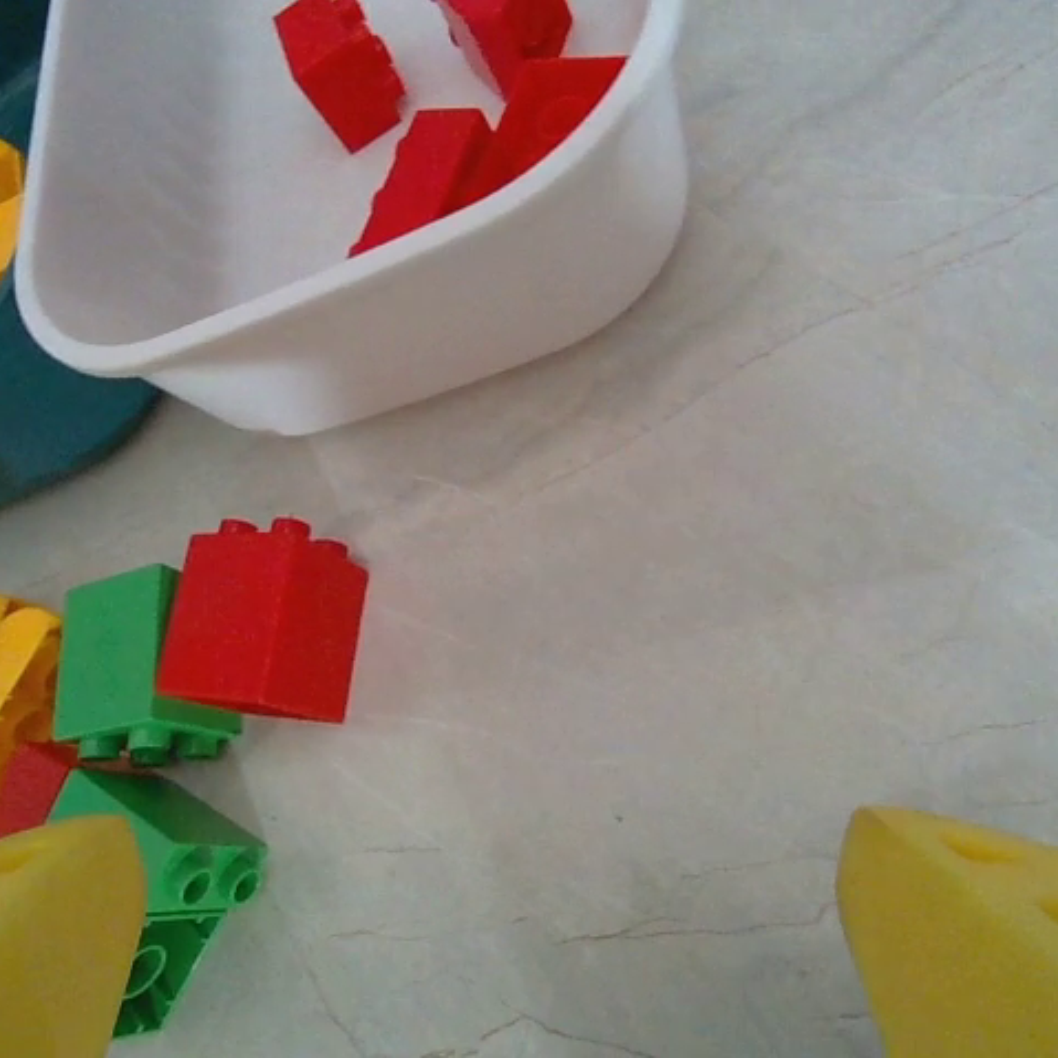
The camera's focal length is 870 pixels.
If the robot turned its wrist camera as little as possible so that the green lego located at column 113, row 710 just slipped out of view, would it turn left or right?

right

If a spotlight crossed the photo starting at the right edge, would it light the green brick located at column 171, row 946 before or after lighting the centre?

after

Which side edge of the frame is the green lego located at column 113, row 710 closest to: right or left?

left

